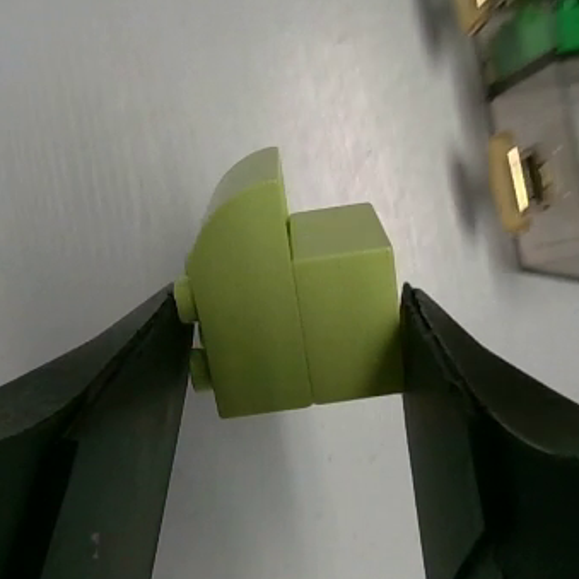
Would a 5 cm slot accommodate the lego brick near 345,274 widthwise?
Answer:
yep
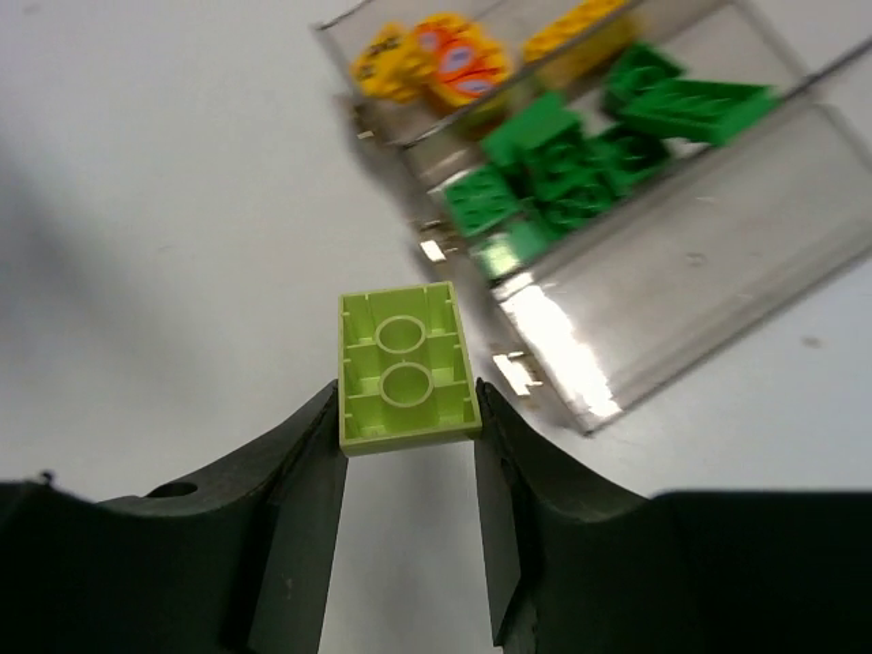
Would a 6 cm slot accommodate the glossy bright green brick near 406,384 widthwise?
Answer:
yep
